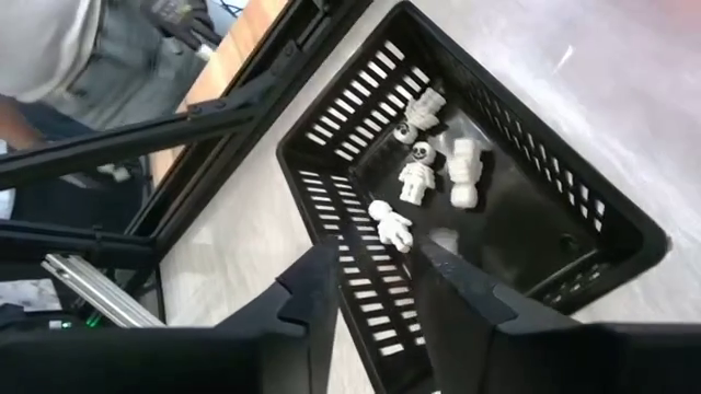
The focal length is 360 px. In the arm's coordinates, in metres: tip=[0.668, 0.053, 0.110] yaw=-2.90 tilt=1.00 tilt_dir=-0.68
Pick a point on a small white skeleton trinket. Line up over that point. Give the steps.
Small white skeleton trinket: at (391, 223)
Spot straight below the gripper: (499, 284)
Error right in the picture ≈ -0.050 m
Error up in the picture ≈ 0.037 m
Picture right, in the arm's axes = (cos(yaw), sin(yaw)) = (cos(-2.90), sin(-2.90)) = (-0.971, -0.239)
Picture up, in the arm's axes = (-sin(yaw), cos(yaw)) = (0.239, -0.971)
Move = error right × picture right + error up × picture up = -0.050 × (-0.971, -0.239) + 0.037 × (0.239, -0.971) = (0.057, -0.024) m
Goal = tip + move = (0.668, 0.053) + (0.057, -0.024) = (0.725, 0.029) m
Distance to move = √(0.057² + (-0.024)²) = 0.062 m
Lined up to begin with (within 0.02 m)? 0.062 ≥ 0.02, so no
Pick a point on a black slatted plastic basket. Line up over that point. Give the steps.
Black slatted plastic basket: at (613, 236)
Spot straight below the gripper: (499, 284)
Error right in the picture ≈ 0.052 m
Error up in the picture ≈ 0.009 m
Picture right, in the arm's axes = (cos(yaw), sin(yaw)) = (cos(-2.90), sin(-2.90)) = (-0.971, -0.239)
Picture up, in the arm's axes = (-sin(yaw), cos(yaw)) = (0.239, -0.971)
Move = error right × picture right + error up × picture up = 0.052 × (-0.971, -0.239) + 0.009 × (0.239, -0.971) = (-0.048, -0.021) m
Goal = tip + move = (0.668, 0.053) + (-0.048, -0.021) = (0.620, 0.032) m
Distance to move = √((-0.048)² + (-0.021)²) = 0.052 m
Lined up to begin with (within 0.02 m)? 0.052 ≥ 0.02, so no
